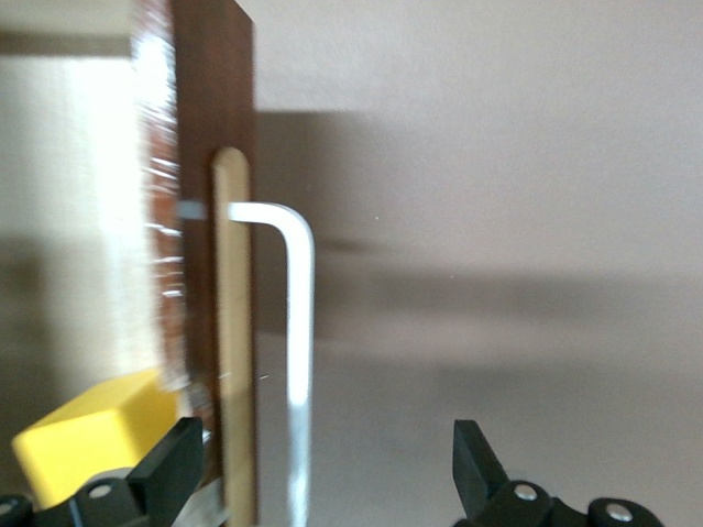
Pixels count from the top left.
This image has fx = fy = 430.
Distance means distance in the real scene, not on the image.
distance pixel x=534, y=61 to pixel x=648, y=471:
12 inches.
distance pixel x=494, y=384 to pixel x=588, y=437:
3 inches.
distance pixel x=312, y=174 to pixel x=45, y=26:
7 inches.
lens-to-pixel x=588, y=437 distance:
13 inches.
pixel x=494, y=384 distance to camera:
13 inches.
